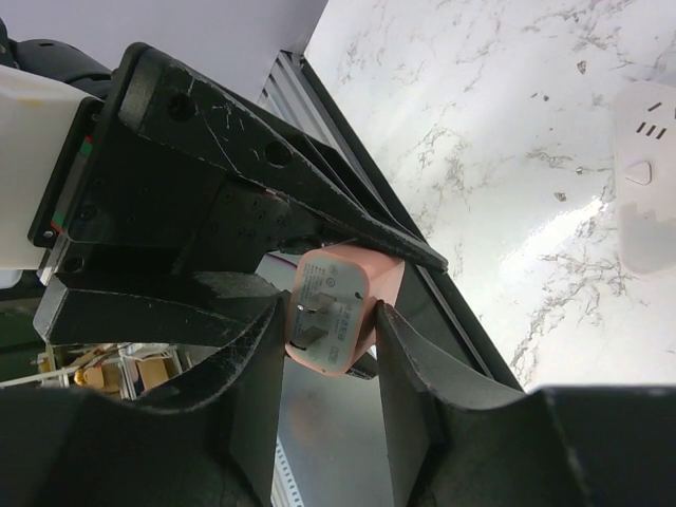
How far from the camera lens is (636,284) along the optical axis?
314 millimetres

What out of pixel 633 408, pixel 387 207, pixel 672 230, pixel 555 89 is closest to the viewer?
pixel 633 408

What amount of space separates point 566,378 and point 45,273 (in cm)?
38.8

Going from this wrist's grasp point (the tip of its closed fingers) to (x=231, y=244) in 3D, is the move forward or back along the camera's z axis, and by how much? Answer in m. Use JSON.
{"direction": "forward", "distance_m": 0.030}

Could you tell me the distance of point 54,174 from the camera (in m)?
0.12

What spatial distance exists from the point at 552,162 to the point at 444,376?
33.5 centimetres

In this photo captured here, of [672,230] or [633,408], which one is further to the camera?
[672,230]

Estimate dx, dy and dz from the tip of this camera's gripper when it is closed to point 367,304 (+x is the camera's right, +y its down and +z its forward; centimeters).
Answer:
(1.2, -0.4, -1.5)

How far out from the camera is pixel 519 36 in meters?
0.37

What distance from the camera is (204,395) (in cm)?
7.2

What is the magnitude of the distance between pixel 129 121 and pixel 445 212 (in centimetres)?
37.9

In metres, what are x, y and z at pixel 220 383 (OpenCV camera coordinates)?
(-0.022, 0.025, 0.079)

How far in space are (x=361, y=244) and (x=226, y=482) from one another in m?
0.10

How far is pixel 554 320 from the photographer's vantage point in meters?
0.36

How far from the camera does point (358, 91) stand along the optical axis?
20.97 inches

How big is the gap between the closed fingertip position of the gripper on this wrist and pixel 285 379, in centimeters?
62.3

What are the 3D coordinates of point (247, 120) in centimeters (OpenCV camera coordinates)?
(-2.6, -4.0, 12.3)

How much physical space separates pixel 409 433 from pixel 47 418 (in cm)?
6.3

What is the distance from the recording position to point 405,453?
84mm

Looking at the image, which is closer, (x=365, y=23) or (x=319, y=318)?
(x=319, y=318)

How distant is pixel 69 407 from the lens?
35 millimetres

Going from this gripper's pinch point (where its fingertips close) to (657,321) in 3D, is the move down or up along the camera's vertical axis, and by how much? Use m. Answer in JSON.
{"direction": "down", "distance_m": 0.030}

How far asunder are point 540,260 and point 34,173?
371 millimetres

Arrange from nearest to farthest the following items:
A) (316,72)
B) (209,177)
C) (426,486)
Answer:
(426,486), (209,177), (316,72)

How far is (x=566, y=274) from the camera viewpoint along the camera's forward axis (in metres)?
0.35

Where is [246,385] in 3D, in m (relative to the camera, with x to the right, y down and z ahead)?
(-0.018, 0.026, 0.082)

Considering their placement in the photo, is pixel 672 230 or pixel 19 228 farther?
pixel 672 230
